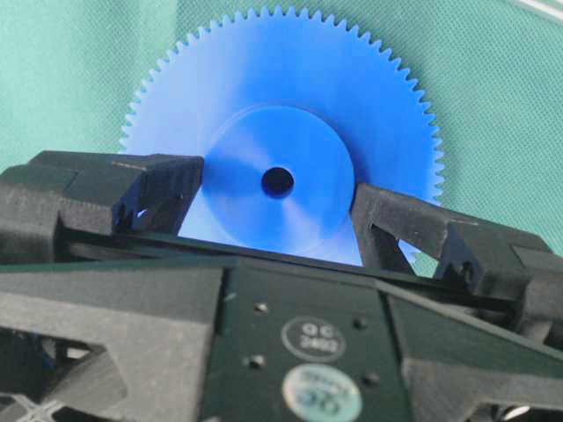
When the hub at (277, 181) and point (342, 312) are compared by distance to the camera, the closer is point (342, 312).
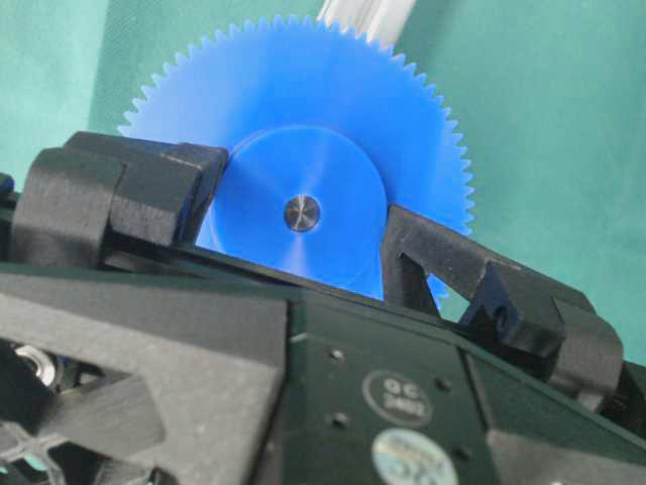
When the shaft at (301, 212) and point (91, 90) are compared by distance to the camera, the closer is the shaft at (301, 212).
